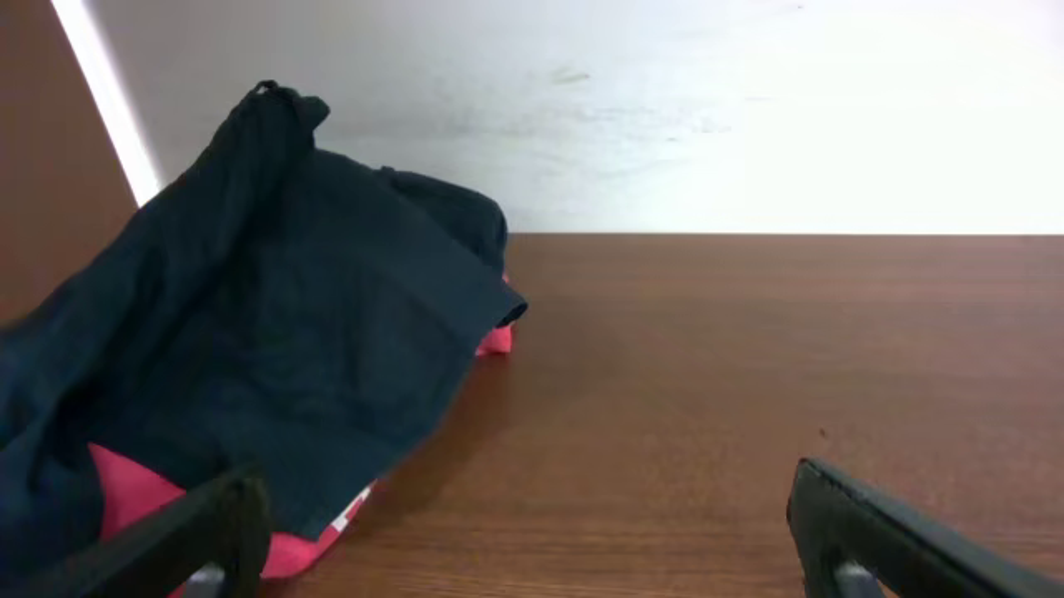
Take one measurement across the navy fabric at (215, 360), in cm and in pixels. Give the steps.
Real span: about 19.1 cm
Edges: (107, 248), (350, 501)
Span in the image = sqrt((350 - 107)^2 + (501 - 248)^2) = 351 px
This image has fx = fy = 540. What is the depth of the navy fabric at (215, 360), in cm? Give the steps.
Distance from the camera = focal length * real span / span in the image = 540 * 19.1 / 351 = 29.4 cm
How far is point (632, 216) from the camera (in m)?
0.614
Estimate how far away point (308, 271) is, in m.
0.318
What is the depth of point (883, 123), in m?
0.535
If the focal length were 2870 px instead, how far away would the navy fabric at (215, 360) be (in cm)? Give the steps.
Distance from the camera = focal length * real span / span in the image = 2870 * 19.1 / 351 = 156.2 cm
